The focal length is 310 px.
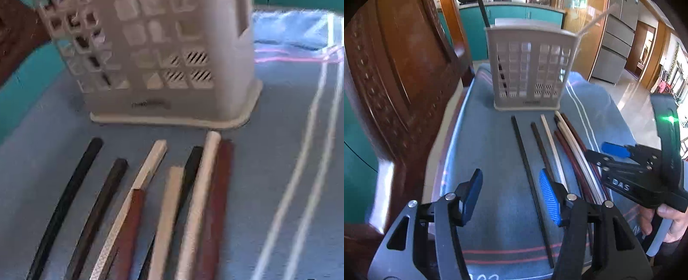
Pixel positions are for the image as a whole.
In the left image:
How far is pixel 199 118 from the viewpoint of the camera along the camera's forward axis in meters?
0.205

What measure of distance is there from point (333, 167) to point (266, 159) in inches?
1.51

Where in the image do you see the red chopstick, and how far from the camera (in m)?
(211, 237), 0.137 m

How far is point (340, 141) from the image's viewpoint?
6.33 inches

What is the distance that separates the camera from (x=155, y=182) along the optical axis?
0.177 meters

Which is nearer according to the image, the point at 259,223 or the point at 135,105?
the point at 259,223

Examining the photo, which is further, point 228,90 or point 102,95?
point 102,95

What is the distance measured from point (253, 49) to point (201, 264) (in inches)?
5.74

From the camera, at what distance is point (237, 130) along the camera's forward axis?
7.53 inches

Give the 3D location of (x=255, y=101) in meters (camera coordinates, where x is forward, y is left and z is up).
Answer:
(0.208, -0.057, 0.027)

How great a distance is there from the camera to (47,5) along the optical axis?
7.21 inches

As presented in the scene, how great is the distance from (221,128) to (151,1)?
91 millimetres

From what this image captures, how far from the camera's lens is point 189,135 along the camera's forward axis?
0.659 feet

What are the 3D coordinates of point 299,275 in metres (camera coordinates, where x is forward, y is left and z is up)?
(0.112, -0.053, -0.057)

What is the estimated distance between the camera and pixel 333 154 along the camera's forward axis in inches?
6.10

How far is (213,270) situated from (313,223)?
0.053 meters

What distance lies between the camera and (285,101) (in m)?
0.201
